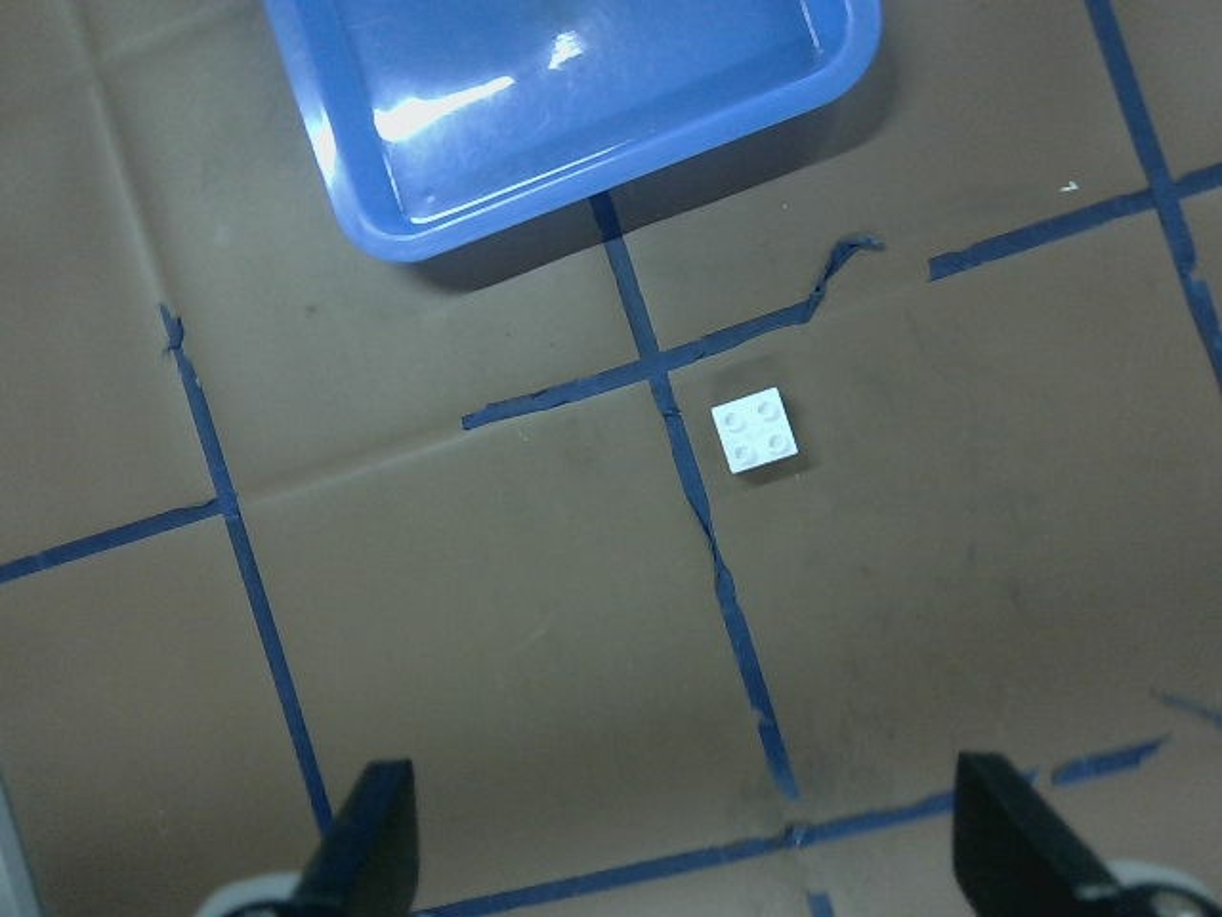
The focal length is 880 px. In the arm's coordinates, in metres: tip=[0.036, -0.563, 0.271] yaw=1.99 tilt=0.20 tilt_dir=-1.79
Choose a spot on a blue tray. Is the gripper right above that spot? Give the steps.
Blue tray: pixel (464, 119)
Going straight down, the gripper lands at: (733, 591)
Gap right in the image ≈ -0.130 m
Gap up in the image ≈ 0.237 m
Image right, in the arm's axes = (cos(yaw), sin(yaw)) = (cos(1.99), sin(1.99)) = (-0.407, 0.913)
Image up, in the arm's axes = (-sin(yaw), cos(yaw)) = (-0.913, -0.407)
Move = gap right × image right + gap up × image up = -0.130 × (-0.407, 0.913) + 0.237 × (-0.913, -0.407) = (-0.163, -0.215) m
Goal = tip + move = (0.036, -0.563) + (-0.163, -0.215) = (-0.127, -0.778) m
Distance to move = √((-0.163)² + (-0.215)²) = 0.270 m
Lined up (within 0.02 m)? 0.270 ≥ 0.02, so no
